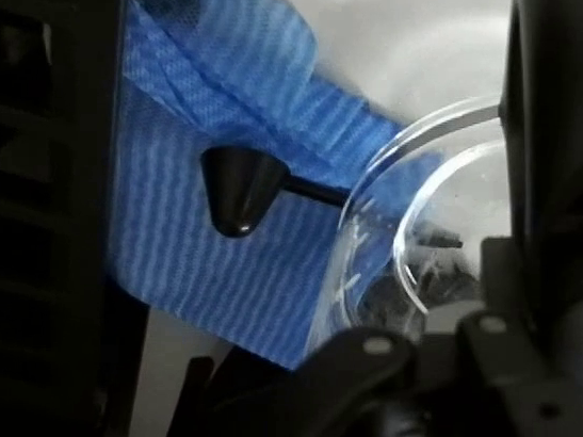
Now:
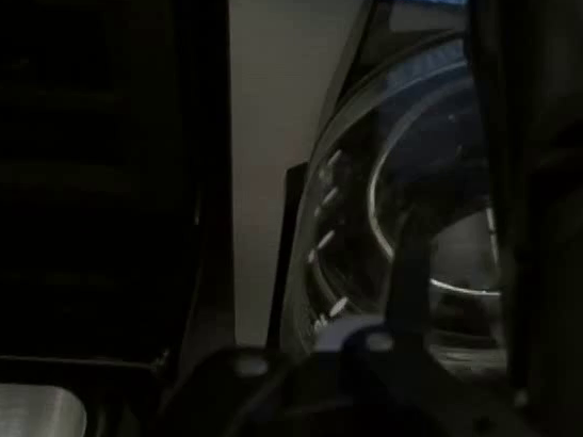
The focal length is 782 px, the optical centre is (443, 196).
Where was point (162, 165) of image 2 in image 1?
[78, 387]
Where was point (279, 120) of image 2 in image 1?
[181, 351]
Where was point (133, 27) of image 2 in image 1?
[71, 314]
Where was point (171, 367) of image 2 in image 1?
out of view
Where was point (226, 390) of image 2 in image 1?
on the gripper
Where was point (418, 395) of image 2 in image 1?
on the gripper
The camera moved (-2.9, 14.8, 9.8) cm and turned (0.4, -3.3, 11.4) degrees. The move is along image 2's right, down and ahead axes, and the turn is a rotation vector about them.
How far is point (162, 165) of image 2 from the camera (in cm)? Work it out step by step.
In image 1: (78, 387)
Lens distortion: small
With the camera's turn undone = (78, 387) rotated by (-0.4, 3.3, -11.4) degrees = (175, 451)
Parallax in y = 451 - 165 = 286 px
Pixels from centre = 451 - 196 = 255 px
Depth = (focal length * move down - pixels from centre * move ahead) / parallax = (782 * 14.8 - 255 * 9.8) / 286 = (11573.6 - 2499) / 286 = 9074.6 / 286 = 31.7 cm
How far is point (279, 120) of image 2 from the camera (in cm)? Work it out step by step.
In image 1: (181, 351)
Lens distortion: small
With the camera's turn undone = (181, 351) rotated by (-0.4, 3.3, -11.4) degrees = (265, 398)
Parallax in y = 398 - 120 = 278 px
Pixels from centre = 398 - 196 = 202 px
Depth = (focal length * move down - pixels from centre * move ahead) / parallax = (782 * 14.8 - 202 * 9.8) / 278 = (11573.6 - 1979.6) / 278 = 9594 / 278 = 34.5 cm
